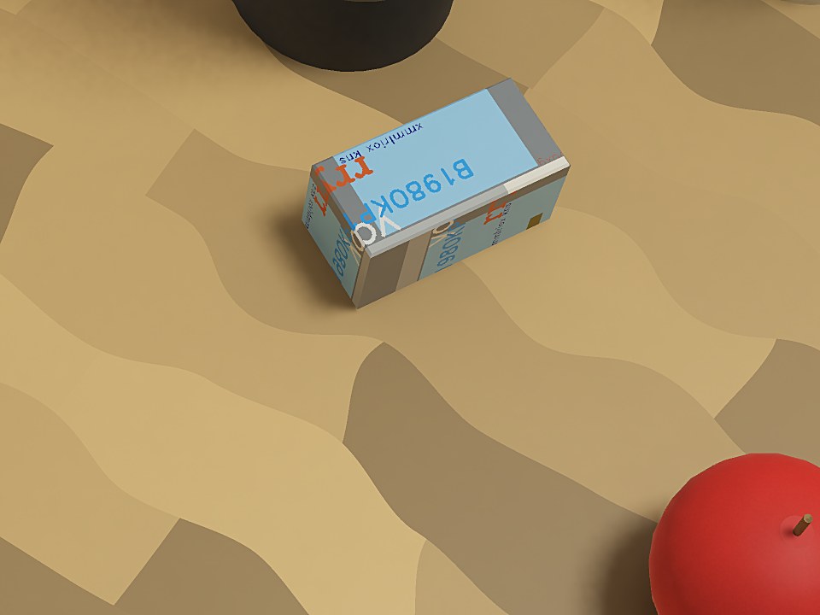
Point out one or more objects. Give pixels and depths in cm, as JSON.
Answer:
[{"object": "box", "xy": [433, 191], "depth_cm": 65.9}]

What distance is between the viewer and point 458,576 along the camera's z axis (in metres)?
0.643

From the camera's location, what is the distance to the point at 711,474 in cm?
61.7

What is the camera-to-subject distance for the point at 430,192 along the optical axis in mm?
659

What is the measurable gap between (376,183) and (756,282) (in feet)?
0.427

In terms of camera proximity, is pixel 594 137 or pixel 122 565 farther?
pixel 594 137

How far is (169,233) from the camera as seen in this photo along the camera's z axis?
0.681 meters

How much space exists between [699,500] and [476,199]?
115 mm

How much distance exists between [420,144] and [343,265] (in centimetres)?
4.3

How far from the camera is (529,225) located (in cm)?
69.6

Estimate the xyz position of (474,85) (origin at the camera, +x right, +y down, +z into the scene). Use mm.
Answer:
(21, -72, 720)

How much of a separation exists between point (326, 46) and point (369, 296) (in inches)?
3.38

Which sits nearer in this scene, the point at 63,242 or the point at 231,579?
the point at 231,579

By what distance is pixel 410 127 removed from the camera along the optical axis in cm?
66.8

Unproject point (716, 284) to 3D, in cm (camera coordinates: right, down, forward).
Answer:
(9.6, -0.7, 69.9)

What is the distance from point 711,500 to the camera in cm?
60.7

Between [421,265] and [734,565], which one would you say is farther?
[421,265]

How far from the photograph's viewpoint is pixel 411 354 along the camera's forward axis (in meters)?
0.673
